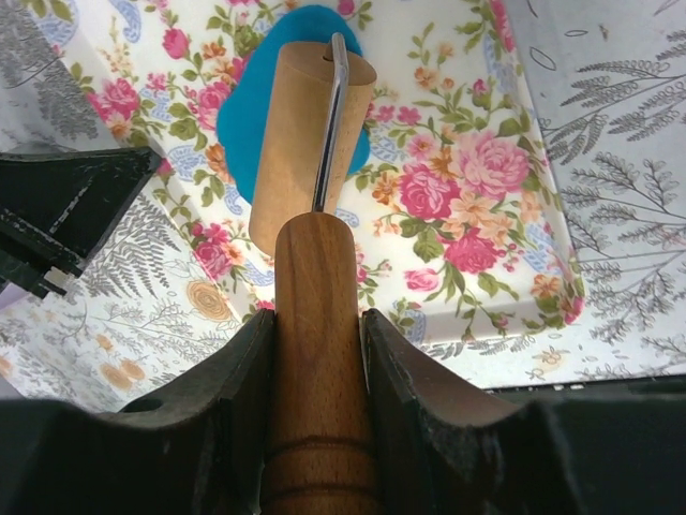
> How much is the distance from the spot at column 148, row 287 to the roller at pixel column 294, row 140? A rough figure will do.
Roughly 24 cm
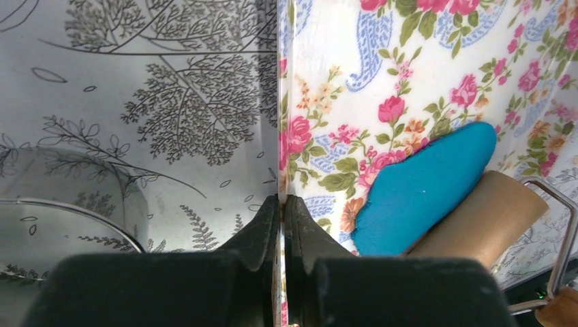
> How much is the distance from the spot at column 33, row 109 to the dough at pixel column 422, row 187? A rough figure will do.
Roughly 19 cm
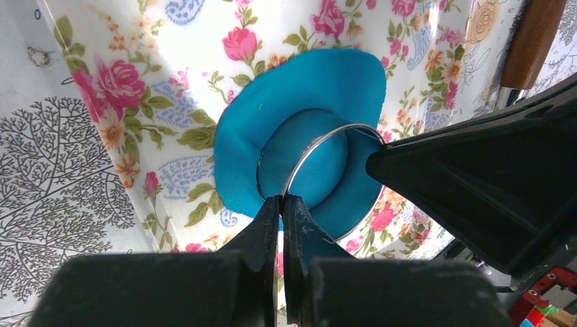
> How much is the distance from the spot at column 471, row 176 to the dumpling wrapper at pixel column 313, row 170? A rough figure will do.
Roughly 8 cm
